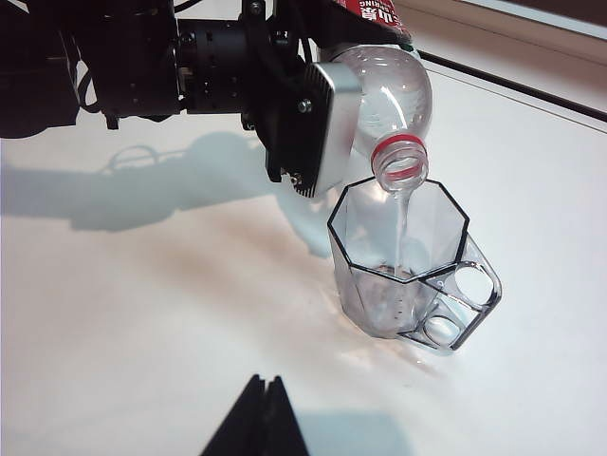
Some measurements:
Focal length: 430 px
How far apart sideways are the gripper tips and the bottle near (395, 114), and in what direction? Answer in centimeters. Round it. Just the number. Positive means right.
5

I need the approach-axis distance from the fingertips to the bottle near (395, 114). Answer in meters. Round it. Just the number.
0.17

